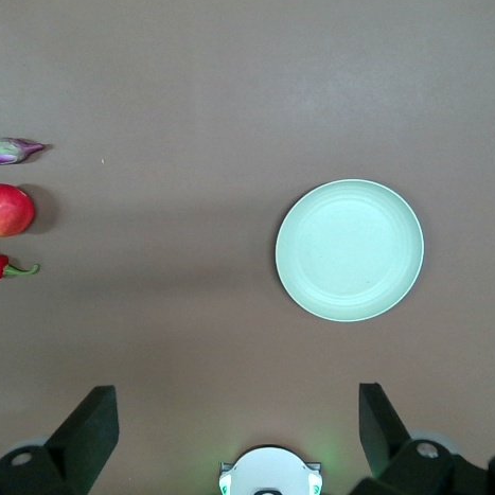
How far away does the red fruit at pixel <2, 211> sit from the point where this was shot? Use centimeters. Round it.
The camera is 59 centimeters from the red fruit at pixel <2, 211>.

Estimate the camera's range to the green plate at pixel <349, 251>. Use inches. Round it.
25 inches from the camera.

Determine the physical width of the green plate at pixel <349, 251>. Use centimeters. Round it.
That'd be about 23 centimeters.

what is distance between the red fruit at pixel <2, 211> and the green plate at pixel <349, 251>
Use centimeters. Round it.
About 52 centimeters, straight-line.

